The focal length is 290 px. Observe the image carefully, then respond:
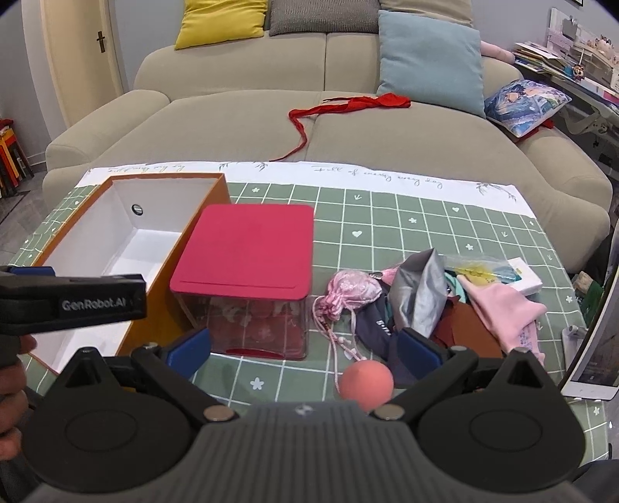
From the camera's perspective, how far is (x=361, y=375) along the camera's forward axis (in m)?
0.240

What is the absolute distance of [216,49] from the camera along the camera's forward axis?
96.9 cm

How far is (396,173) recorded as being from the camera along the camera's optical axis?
0.555 meters

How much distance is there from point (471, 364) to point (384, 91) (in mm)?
1043

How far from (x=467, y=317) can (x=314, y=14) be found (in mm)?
1228

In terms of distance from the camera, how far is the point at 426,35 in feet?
2.495

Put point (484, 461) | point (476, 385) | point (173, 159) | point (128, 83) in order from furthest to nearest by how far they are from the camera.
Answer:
1. point (128, 83)
2. point (173, 159)
3. point (476, 385)
4. point (484, 461)

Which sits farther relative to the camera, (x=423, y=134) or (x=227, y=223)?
(x=423, y=134)

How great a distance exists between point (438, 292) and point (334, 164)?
0.397 metres

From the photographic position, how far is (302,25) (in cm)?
89.6

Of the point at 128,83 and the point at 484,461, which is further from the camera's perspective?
the point at 128,83

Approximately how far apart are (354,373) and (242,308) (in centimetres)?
11.4

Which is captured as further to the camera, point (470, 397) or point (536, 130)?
point (536, 130)

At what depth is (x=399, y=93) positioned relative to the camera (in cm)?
85.9

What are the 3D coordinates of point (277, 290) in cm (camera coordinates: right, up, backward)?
(-2.1, -2.2, -21.9)

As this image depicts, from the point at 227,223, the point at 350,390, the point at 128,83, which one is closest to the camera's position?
the point at 350,390

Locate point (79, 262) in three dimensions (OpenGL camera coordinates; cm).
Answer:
(-32.0, -0.1, -32.1)

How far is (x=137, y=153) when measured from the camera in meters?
0.689

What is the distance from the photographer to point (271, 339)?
269mm

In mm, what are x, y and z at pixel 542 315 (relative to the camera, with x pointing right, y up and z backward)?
(346, -79, -312)

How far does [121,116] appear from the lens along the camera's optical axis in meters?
0.864

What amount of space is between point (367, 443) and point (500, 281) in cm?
34.6

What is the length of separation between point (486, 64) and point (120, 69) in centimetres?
297.4
